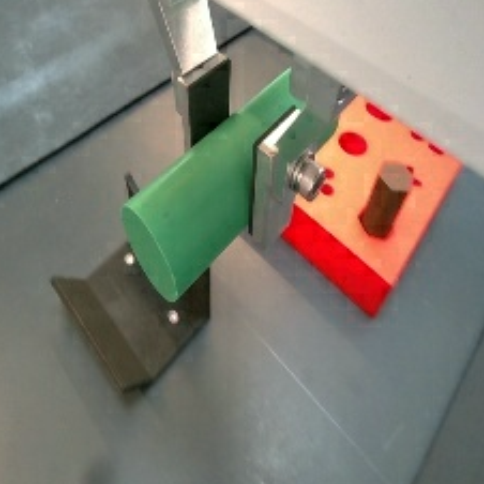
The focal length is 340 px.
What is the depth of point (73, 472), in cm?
28.3
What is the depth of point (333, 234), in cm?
34.2
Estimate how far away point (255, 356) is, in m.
0.334
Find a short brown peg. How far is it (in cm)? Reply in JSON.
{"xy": [386, 200], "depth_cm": 31.2}
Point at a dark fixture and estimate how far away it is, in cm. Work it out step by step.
Pixel: (138, 328)
Edge pixels: (114, 253), (177, 353)
Size in the image = √((177 − 114)² + (353 − 253)²) = 118 px
True size ≈ 11.7 cm
Depth = focal length × true size / size in the image = 340 × 11.7 / 118 = 33.7 cm
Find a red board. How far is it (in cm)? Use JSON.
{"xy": [348, 219], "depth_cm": 35.1}
